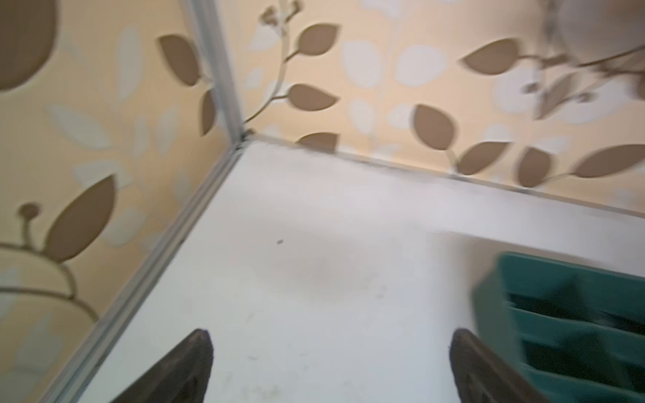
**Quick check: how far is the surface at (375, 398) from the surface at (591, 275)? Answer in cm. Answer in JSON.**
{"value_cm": 31.2}

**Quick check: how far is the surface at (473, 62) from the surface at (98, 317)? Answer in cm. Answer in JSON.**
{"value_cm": 66.8}

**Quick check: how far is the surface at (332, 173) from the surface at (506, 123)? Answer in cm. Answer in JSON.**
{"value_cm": 33.4}

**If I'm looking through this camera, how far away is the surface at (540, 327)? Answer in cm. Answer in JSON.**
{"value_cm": 29.5}

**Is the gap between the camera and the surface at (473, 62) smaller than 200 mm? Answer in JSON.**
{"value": false}

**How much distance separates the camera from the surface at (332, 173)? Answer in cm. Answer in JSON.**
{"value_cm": 50.7}

